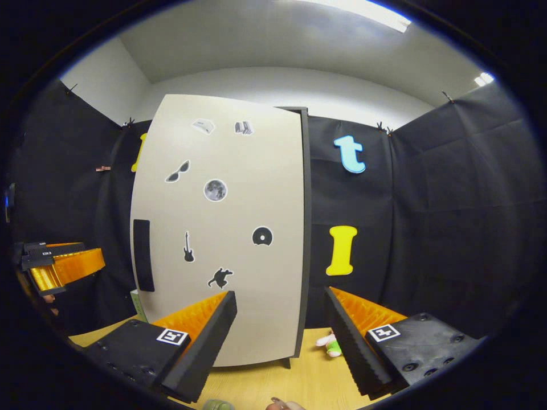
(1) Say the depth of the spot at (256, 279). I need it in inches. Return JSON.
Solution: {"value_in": 12.0}
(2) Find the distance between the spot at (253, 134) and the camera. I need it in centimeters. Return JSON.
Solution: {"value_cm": 34.2}
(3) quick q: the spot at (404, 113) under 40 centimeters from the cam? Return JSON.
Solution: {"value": false}
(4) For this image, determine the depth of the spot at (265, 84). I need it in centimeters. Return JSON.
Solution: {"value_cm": 102.8}
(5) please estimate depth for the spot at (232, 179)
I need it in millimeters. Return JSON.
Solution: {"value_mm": 316}
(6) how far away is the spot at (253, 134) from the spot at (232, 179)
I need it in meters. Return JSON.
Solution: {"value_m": 0.118}
